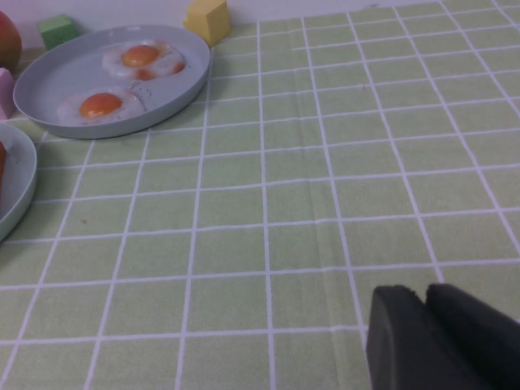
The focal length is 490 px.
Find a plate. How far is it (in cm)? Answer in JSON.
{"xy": [64, 73], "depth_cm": 50.5}
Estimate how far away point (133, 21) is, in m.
0.550
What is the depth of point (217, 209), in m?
0.339
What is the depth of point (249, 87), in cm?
44.8
